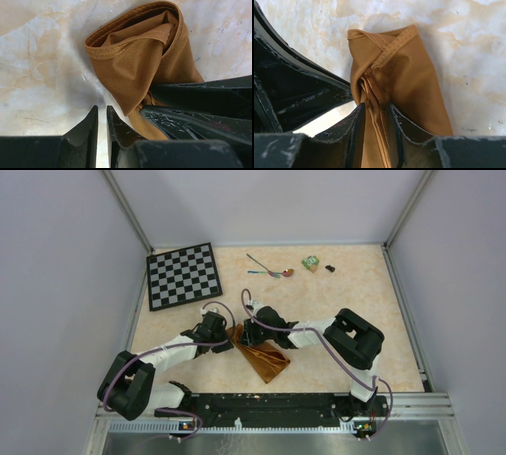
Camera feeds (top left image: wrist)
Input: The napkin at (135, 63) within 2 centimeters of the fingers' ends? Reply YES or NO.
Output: NO.
